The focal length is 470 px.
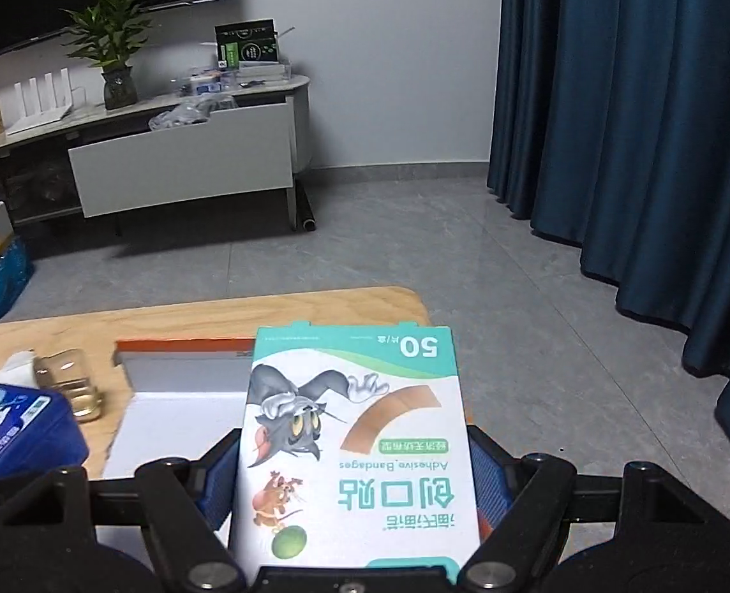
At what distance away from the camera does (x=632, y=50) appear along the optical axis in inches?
35.09

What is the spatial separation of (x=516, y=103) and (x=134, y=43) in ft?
4.025

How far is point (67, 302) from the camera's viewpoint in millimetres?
1134

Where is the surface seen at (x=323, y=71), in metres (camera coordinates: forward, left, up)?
(1.515, 0.138, 0.782)

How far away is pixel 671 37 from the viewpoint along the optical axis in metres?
0.789

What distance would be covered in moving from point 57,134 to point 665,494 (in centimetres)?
152.4

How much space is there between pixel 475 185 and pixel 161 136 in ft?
3.804

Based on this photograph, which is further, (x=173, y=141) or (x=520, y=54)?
(x=520, y=54)

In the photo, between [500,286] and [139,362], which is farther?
[500,286]

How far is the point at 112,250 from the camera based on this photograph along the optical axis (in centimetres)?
136.7

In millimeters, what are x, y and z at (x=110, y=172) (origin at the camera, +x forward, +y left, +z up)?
(1105, 674, 340)

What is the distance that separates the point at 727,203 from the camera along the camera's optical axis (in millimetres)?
772

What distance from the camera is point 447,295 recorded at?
1.158 m

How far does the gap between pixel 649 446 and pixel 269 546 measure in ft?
2.841

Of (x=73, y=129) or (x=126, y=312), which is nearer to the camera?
(x=126, y=312)

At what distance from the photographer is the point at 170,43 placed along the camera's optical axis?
1.350 metres

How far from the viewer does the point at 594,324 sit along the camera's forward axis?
3.442 feet

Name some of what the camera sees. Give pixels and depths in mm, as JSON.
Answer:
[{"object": "white box", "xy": [177, 419], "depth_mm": 308}]
